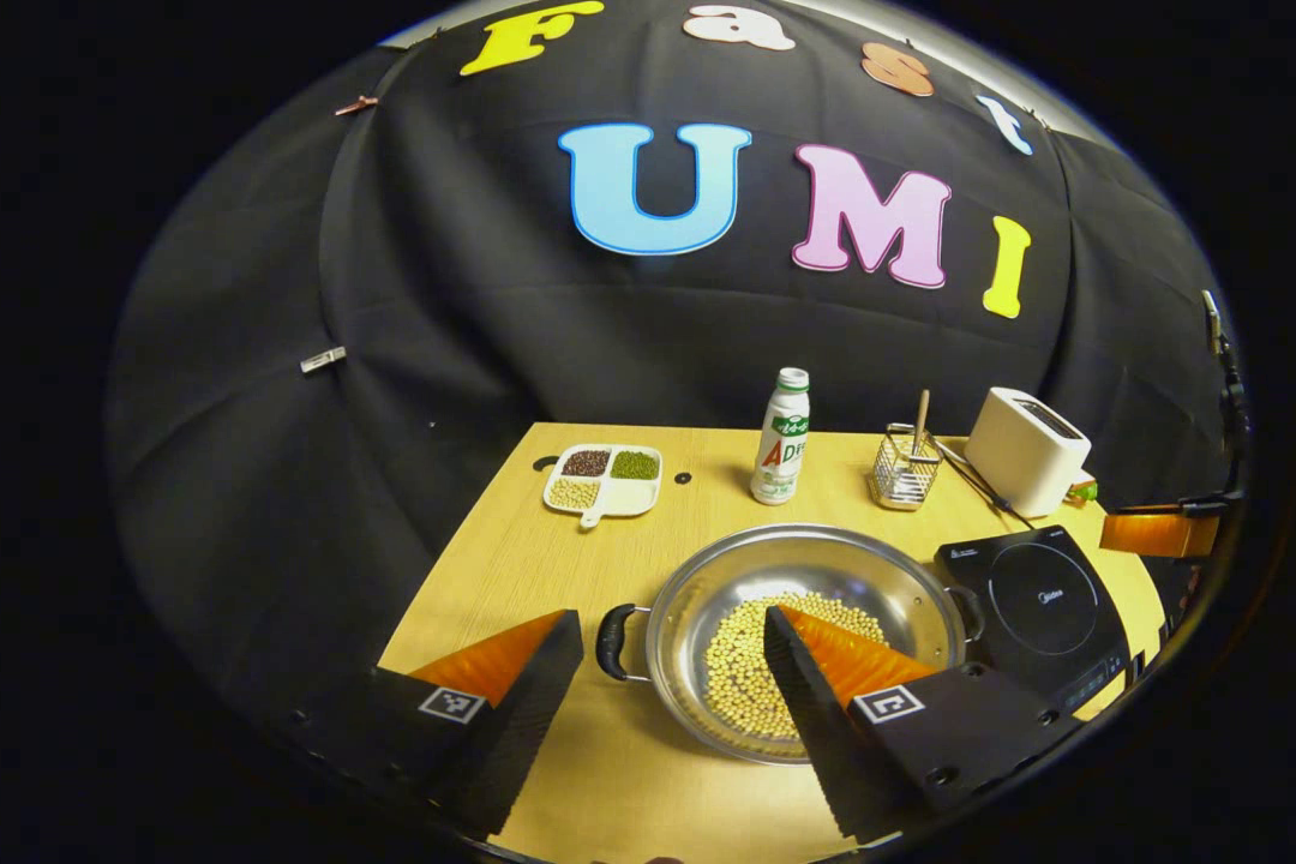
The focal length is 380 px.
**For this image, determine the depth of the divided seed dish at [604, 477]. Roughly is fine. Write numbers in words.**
Fifty-three centimetres

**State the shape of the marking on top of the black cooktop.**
Circle

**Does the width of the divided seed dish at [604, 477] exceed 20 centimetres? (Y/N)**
N

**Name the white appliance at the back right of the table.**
A toaster

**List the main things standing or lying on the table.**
Pan, divided dish, bottle, wire basket, toaster, cooktop

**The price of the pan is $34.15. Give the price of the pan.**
$34.15

